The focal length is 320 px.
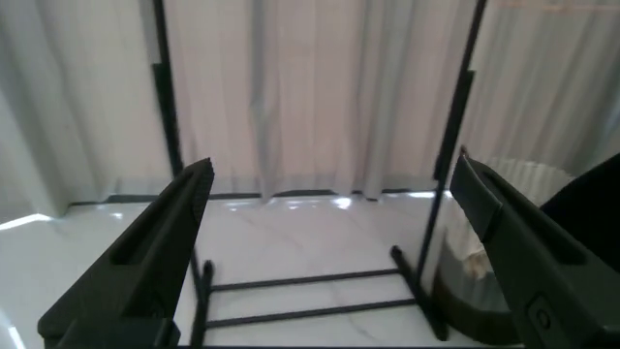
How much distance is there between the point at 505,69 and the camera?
1.453 metres

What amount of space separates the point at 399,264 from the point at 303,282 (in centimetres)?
37.1

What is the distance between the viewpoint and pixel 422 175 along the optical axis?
168.9cm

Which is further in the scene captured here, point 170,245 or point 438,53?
point 438,53

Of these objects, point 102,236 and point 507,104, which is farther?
point 507,104

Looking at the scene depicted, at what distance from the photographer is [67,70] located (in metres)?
1.231

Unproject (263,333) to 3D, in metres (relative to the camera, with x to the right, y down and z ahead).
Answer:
(-0.131, 0.462, 0.920)

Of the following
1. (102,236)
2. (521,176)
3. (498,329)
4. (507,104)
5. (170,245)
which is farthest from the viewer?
(507,104)

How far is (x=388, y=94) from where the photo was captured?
1404 mm

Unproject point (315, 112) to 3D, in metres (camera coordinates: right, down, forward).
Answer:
(0.036, -0.306, 1.516)

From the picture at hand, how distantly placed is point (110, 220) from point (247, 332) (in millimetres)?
879

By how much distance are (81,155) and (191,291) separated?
847 mm

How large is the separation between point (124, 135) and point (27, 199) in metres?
0.486

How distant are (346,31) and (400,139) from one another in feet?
1.901

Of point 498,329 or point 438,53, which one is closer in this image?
point 498,329

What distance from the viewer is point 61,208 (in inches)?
55.06

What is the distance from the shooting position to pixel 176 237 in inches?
6.44

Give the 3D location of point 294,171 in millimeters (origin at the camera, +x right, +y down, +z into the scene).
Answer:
(-66, -28, 1622)

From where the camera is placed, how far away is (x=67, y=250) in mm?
1204

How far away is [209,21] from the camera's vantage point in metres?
1.254

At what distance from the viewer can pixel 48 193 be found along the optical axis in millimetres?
1345

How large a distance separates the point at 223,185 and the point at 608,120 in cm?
178.6

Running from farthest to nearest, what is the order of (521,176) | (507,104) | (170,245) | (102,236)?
1. (507,104)
2. (102,236)
3. (521,176)
4. (170,245)
